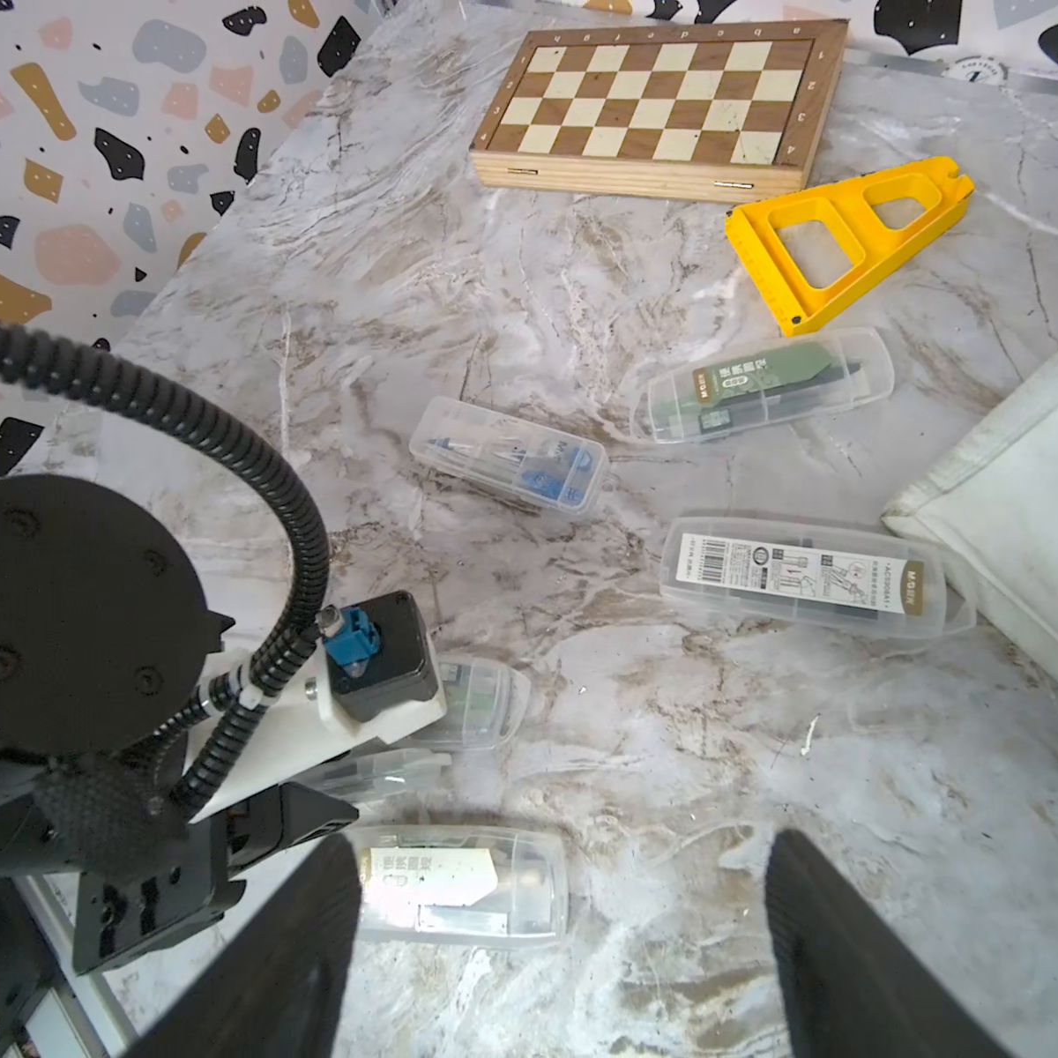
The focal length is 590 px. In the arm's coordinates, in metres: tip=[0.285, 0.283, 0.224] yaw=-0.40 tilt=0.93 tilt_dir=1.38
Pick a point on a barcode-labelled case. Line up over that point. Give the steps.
Barcode-labelled case: pixel (802, 577)
Spot straight below the gripper: (683, 839)
Error right in the image ≈ 0.066 m
Error up in the image ≈ 0.105 m
Image right, in the arm's axes = (cos(yaw), sin(yaw)) = (cos(-0.40), sin(-0.40)) = (0.921, -0.389)
Image up, in the arm's axes = (-sin(yaw), cos(yaw)) = (0.389, 0.921)
Move = error right × image right + error up × image up = 0.066 × (0.921, -0.389) + 0.105 × (0.389, 0.921) = (0.102, 0.071) m
Target = tip + move = (0.285, 0.283) + (0.102, 0.071) = (0.387, 0.354) m
Length of the move = √(0.102² + 0.071²) = 0.124 m
Lined up before the move (within 0.02 m)? 0.124 ≥ 0.02, so no
